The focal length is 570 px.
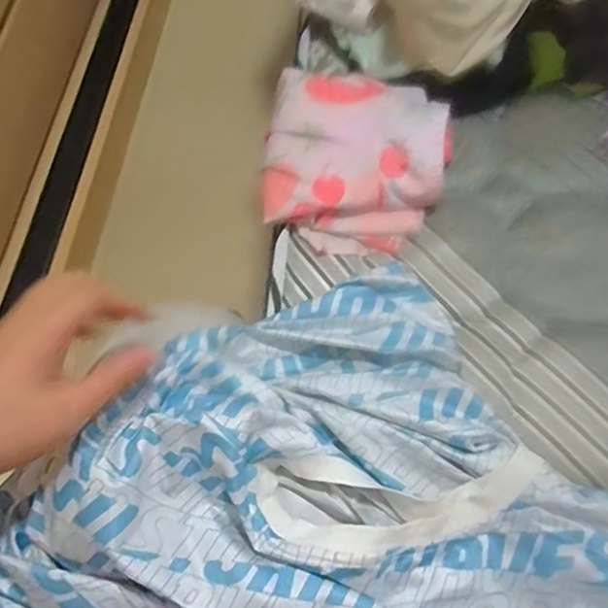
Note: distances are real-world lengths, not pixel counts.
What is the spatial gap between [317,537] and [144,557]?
110mm

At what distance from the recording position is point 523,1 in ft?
1.62

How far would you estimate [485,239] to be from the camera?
485 mm

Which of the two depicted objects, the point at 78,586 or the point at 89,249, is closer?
the point at 78,586

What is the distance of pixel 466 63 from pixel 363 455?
0.36 metres

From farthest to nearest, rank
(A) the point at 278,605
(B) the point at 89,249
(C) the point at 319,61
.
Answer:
(B) the point at 89,249
(C) the point at 319,61
(A) the point at 278,605

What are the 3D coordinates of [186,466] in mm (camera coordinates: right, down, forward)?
(-79, 110, 388)

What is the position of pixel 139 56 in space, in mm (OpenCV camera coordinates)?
(-340, -511, 1180)

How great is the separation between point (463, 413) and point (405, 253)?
0.15m

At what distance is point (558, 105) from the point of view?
1.803ft

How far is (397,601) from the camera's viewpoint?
0.37m

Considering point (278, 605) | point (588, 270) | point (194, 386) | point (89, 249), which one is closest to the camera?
point (278, 605)

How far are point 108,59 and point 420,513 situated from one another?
1.08 m

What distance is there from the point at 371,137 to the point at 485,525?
0.31 meters

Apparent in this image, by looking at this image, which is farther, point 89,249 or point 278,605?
point 89,249

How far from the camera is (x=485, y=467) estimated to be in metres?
0.38

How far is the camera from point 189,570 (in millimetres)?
372

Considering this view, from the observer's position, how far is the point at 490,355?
44.7cm

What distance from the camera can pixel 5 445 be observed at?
332 millimetres

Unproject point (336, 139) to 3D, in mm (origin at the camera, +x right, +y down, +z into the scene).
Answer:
(28, -142, 493)

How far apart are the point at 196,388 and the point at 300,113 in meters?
0.26

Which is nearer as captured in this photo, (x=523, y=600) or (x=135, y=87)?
(x=523, y=600)

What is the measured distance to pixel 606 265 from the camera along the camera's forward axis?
471 millimetres
